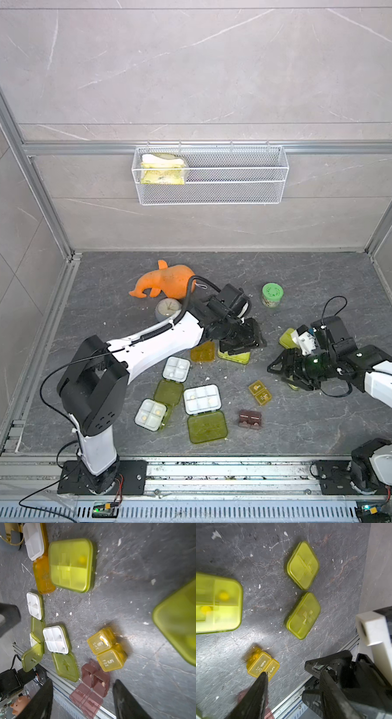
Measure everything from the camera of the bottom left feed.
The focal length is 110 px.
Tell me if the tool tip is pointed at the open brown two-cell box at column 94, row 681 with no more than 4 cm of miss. No
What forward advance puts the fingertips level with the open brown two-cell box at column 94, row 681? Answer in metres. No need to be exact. 0.08 m along the approach axis.
